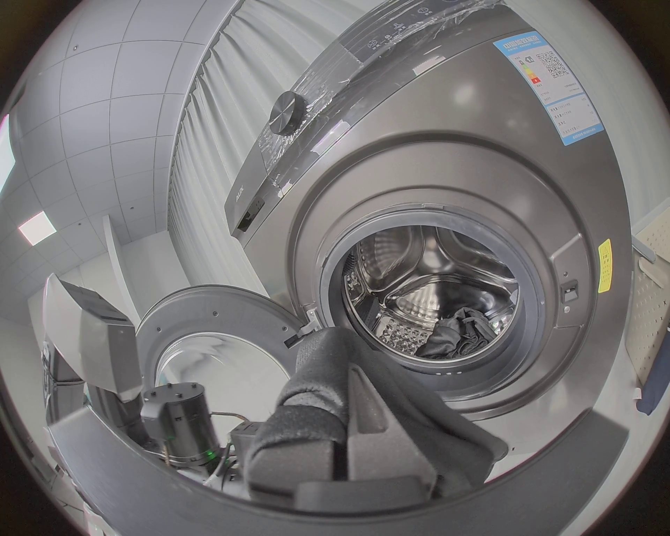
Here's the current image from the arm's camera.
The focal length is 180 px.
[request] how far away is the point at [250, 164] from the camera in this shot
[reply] 10.6 inches
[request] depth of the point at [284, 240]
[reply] 11.5 inches
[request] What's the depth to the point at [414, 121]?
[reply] 5.1 inches
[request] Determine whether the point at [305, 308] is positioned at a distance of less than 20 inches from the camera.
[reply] yep
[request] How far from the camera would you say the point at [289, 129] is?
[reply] 7.3 inches
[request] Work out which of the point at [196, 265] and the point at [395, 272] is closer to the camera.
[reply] the point at [395, 272]
